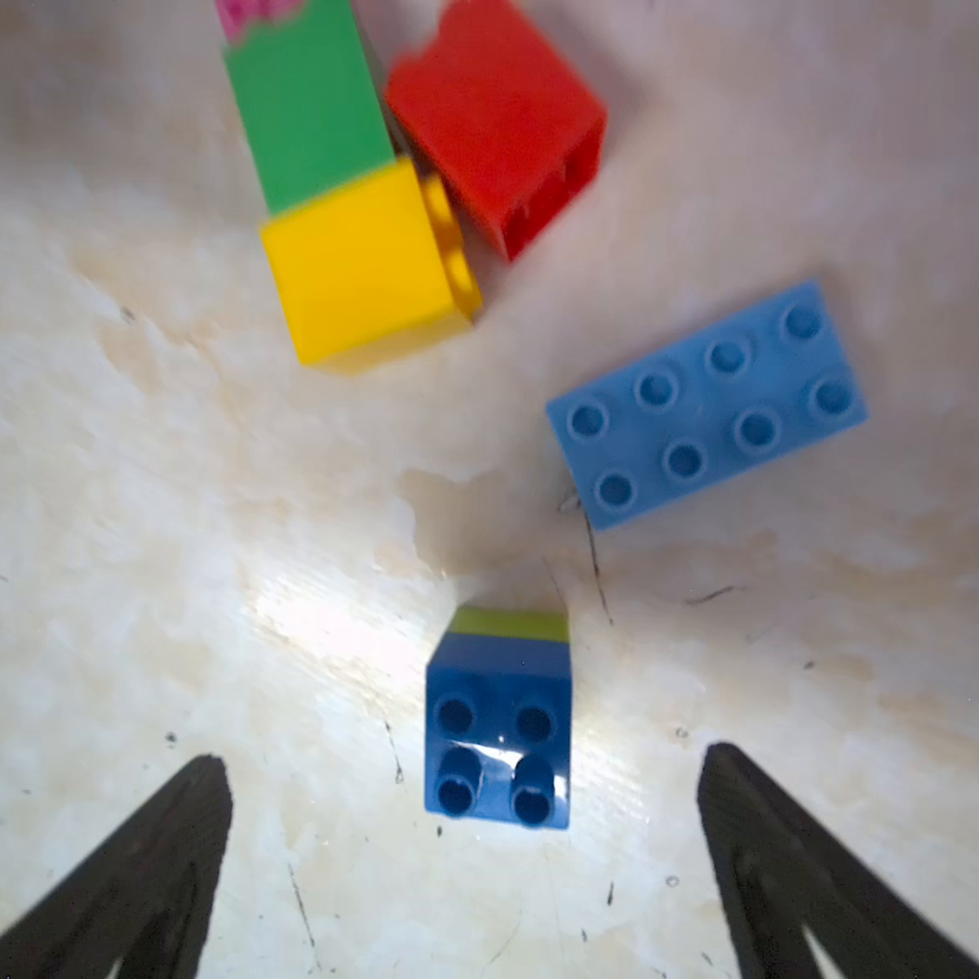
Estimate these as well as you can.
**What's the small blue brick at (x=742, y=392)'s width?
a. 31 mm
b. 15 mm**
a

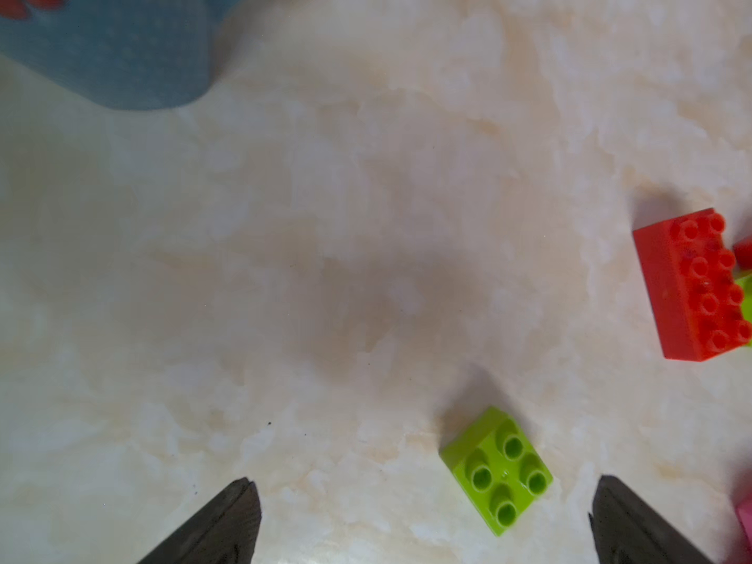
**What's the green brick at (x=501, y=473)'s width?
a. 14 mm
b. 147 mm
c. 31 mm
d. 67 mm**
c

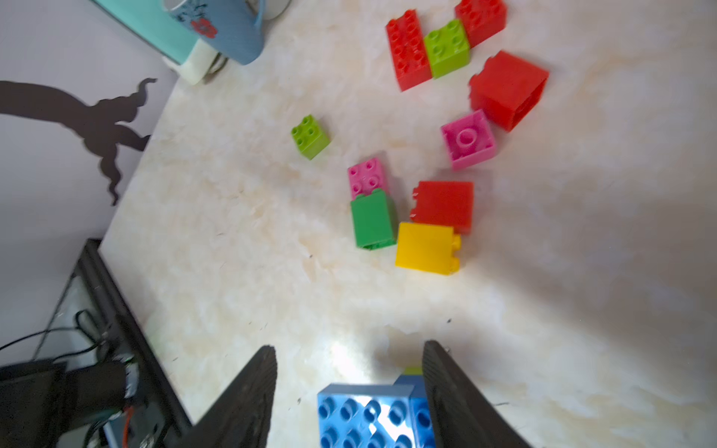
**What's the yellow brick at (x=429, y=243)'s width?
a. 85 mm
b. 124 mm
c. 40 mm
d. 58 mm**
c

